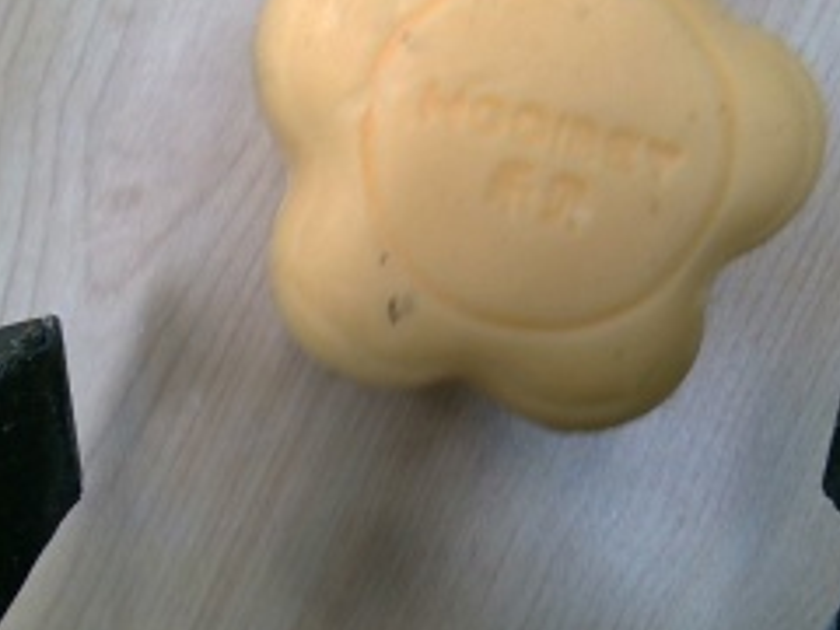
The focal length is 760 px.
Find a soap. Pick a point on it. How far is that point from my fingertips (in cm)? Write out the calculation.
Where the fingertips would meet: at (439, 346), depth ~ 11.2 cm
Soap: at (540, 159), depth ~ 7.4 cm
Forward = object depth - fingertip depth = 7.4 - 11.2 = -3.8 cm
Right of the fingertips ~ 0.7 cm
Down from the fingertips ~ -1.9 cm
Total distance = sqrt(forward**2 + right**2 + down**2) = sqrt((-3.8)**2 + 0.7**2 + (-1.9)**2) = 4.3 cm
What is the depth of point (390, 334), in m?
0.077
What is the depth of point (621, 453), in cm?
11.5
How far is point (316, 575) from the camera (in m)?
0.118
